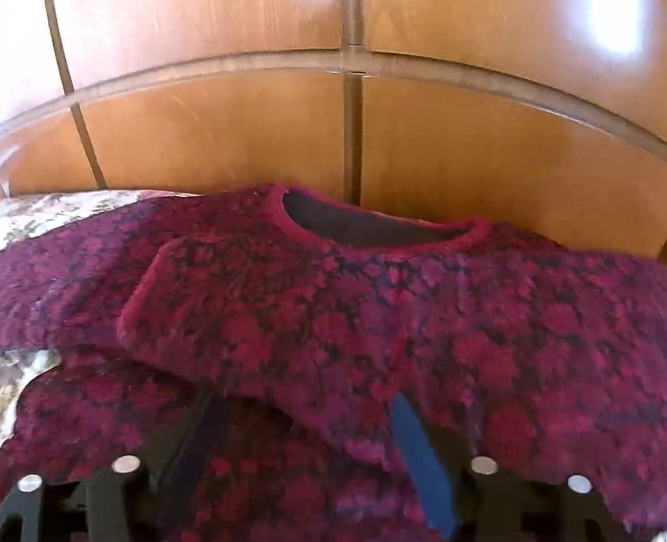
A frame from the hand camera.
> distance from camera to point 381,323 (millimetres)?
Approximately 165 millimetres.
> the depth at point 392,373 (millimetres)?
Estimated at 147 millimetres.
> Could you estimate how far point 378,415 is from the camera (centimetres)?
Roughly 13.2 centimetres from the viewpoint.
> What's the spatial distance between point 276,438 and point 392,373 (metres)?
Close to 0.057 metres.
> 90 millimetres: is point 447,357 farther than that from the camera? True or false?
true
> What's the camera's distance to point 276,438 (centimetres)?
Close to 12.8 centimetres.
